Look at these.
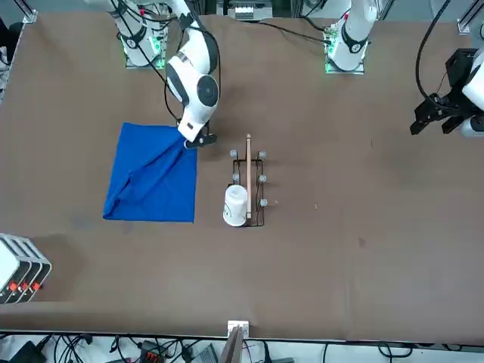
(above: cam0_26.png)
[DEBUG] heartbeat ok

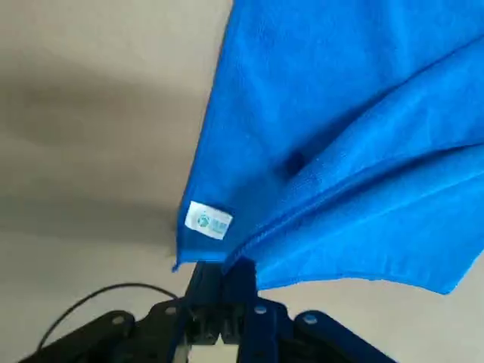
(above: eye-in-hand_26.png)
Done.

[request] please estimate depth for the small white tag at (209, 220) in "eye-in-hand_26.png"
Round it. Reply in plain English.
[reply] About 0.23 m.
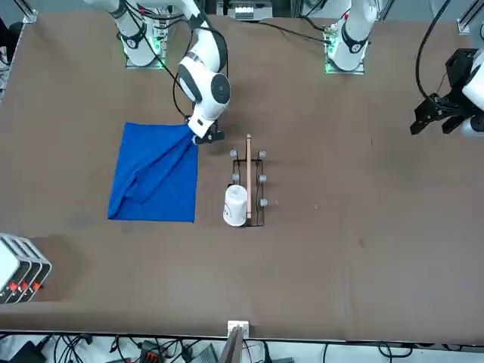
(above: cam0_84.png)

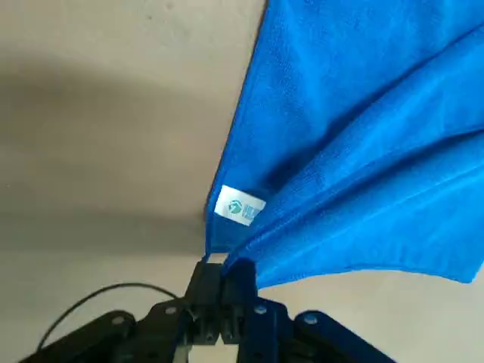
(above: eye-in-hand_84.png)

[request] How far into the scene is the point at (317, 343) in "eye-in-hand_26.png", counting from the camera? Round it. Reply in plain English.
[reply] Approximately 0.09 m.
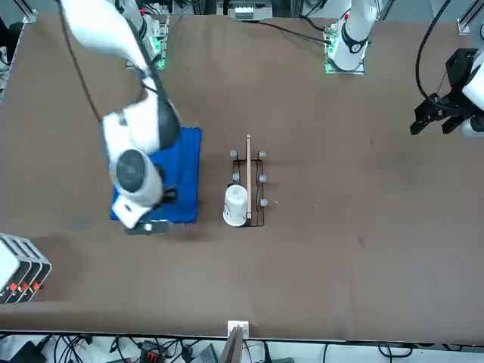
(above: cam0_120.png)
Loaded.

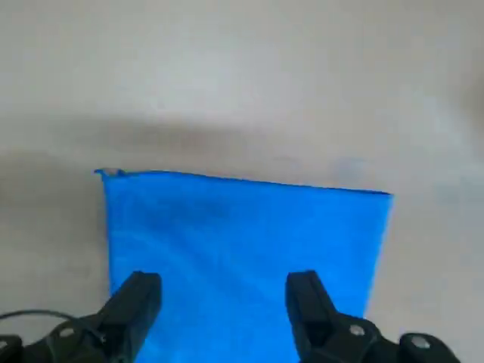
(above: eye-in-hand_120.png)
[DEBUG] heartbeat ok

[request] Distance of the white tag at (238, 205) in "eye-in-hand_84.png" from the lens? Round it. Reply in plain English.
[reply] Maybe 0.21 m.
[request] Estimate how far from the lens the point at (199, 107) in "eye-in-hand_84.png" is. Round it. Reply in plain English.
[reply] Around 0.18 m.
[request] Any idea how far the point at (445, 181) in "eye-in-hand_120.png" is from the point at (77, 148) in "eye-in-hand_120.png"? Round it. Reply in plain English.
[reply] The distance is about 0.50 m.
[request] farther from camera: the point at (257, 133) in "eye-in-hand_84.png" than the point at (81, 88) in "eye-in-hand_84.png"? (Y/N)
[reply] Y.
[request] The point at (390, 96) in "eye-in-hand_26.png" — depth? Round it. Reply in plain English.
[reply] It's about 0.23 m away.
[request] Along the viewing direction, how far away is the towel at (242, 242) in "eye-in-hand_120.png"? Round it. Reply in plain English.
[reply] Estimated at 0.39 m.
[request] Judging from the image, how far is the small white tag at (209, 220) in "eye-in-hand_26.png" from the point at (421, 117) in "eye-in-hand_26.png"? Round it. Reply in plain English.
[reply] About 0.19 m, straight-line.
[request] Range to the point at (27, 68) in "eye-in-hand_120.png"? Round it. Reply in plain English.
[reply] I'd estimate 0.31 m.
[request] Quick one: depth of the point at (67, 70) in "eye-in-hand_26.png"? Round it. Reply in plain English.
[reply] 0.17 m or so.
